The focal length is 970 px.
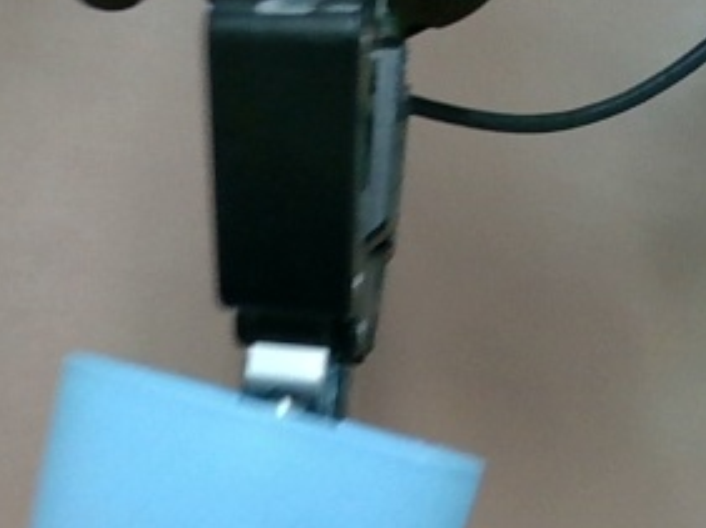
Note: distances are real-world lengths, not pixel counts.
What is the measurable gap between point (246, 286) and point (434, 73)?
0.72 m

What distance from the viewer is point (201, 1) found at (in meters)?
0.94

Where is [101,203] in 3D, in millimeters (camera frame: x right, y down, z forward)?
(-185, -45, 707)

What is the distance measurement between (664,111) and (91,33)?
1.817 feet

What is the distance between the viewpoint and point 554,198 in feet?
2.85

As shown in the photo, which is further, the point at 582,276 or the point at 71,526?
the point at 582,276

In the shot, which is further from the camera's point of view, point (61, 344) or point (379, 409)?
point (379, 409)

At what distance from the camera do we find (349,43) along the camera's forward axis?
0.22 m

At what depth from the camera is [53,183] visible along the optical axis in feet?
2.32

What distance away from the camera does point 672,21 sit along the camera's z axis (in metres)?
1.17

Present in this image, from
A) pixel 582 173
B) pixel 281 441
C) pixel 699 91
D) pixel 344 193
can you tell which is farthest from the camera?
pixel 699 91

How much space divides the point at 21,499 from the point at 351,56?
393mm

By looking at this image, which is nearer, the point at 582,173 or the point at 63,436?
the point at 63,436

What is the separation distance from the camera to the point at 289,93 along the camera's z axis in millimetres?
231

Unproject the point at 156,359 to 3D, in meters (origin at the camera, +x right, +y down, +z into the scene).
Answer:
(-0.128, 0.062, 0.622)

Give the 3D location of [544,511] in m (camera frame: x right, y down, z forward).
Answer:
(0.120, 0.158, 0.631)

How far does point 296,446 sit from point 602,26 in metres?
0.98

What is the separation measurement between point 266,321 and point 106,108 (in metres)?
0.56

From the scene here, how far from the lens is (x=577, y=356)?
0.74m

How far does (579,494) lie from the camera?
65.0 centimetres

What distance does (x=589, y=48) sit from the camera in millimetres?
1069

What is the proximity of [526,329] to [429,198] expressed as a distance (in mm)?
142

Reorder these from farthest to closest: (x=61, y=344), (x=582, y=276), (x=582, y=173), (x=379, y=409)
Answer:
1. (x=582, y=173)
2. (x=582, y=276)
3. (x=379, y=409)
4. (x=61, y=344)
